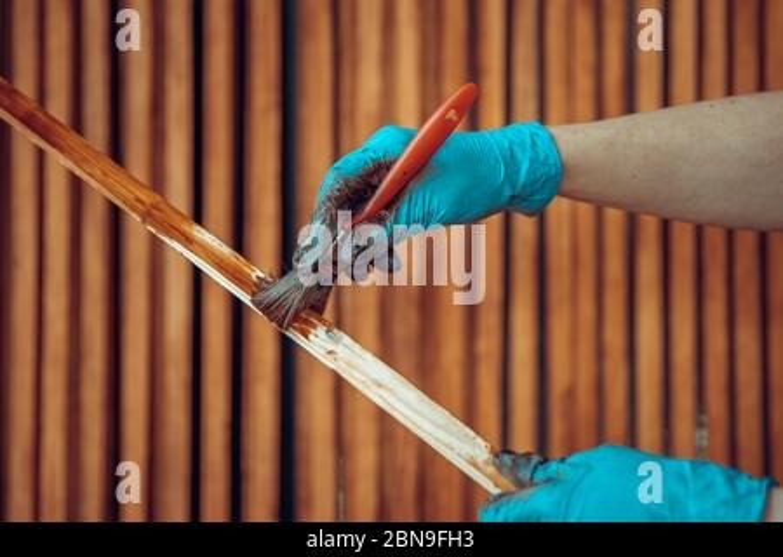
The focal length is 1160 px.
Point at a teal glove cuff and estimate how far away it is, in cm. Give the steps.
Position in the image: (529, 166)
Edges: (522, 124), (536, 211)
Size in the image = sqrt((536 - 522)**2 + (211 - 124)**2) = 88 px
Actual size ~ 7.8 cm
Distance = focal length * actual size / size in the image = 1160 * 7.8 / 88 = 102.8 cm
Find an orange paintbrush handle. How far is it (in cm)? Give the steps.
Position in the image: (420, 150)
Edges: (354, 225), (474, 84)
Size in the image = sqrt((474 - 354)**2 + (225 - 84)**2) = 185 px
Actual size ~ 14.0 cm
Distance = focal length * actual size / size in the image = 1160 * 14.0 / 185 = 87.8 cm
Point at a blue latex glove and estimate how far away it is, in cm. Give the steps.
Position in the image: (623, 488)
Edges: (488, 502), (766, 491)
Size in the image = sqrt((766 - 488)**2 + (502 - 491)**2) = 278 px
Actual size ~ 21.2 cm
Distance = focal length * actual size / size in the image = 1160 * 21.2 / 278 = 88.5 cm
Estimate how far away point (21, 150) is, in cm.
116.5
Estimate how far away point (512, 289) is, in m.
1.192
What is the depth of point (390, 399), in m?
0.923
